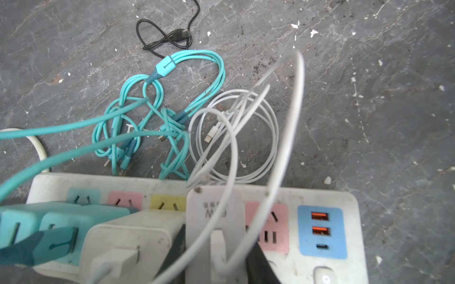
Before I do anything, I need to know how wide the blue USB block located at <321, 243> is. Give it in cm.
Something like 3.3 cm.
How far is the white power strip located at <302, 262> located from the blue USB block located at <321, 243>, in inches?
~0.8 in
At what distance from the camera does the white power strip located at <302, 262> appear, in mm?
Estimated at 114 mm.
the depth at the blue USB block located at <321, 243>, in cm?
Roughly 11.6 cm from the viewpoint.
